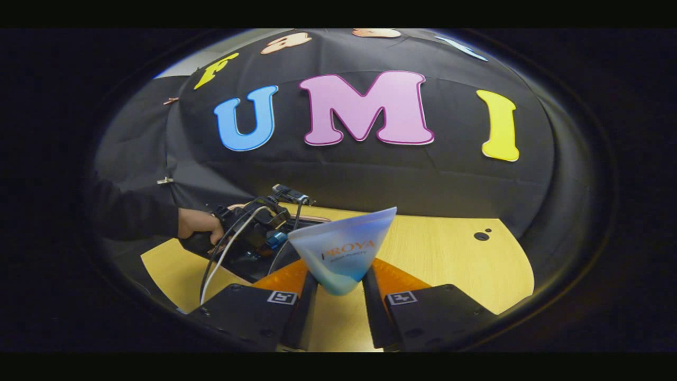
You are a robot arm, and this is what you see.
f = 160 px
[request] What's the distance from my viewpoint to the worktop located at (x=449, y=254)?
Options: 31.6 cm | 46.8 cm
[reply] 31.6 cm
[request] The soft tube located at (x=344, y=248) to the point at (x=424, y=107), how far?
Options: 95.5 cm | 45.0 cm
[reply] 45.0 cm
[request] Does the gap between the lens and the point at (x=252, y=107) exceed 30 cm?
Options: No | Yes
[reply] Yes
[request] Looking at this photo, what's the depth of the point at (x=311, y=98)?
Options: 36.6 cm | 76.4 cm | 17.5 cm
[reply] 36.6 cm
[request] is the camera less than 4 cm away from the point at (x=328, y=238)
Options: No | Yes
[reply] No
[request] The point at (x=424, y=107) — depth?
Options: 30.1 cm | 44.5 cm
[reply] 30.1 cm
